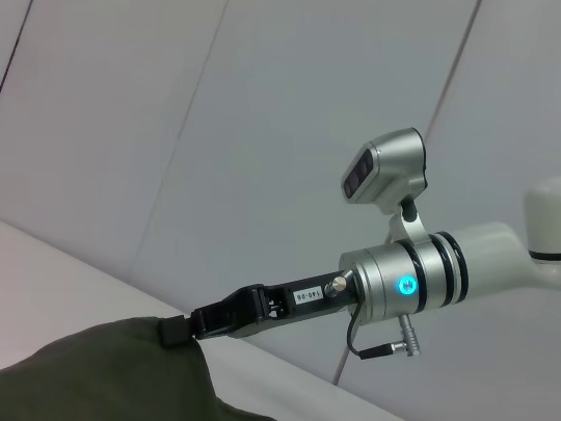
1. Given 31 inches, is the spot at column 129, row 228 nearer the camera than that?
No.
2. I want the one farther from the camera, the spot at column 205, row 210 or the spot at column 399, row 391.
It would be the spot at column 205, row 210.
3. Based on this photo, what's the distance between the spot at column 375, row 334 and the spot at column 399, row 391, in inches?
Best guess: 3.2 inches.
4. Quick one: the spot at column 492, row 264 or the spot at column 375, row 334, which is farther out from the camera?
I'd go with the spot at column 375, row 334.
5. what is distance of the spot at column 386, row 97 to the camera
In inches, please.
About 35.5 inches from the camera.
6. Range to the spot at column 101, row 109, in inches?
43.3 inches from the camera.
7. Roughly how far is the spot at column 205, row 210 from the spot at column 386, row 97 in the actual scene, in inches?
Around 13.0 inches.
